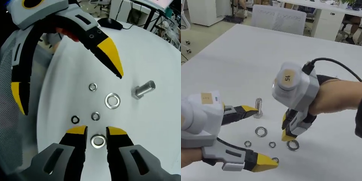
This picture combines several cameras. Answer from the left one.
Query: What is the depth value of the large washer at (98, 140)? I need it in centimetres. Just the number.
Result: 15
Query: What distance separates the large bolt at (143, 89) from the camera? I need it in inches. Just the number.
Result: 5
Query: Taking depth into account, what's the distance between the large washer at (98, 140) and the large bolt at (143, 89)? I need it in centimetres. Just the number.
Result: 15
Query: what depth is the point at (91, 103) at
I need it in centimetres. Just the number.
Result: 18
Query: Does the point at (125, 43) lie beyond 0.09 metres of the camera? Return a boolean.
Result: True
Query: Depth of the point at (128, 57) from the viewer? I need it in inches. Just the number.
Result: 8
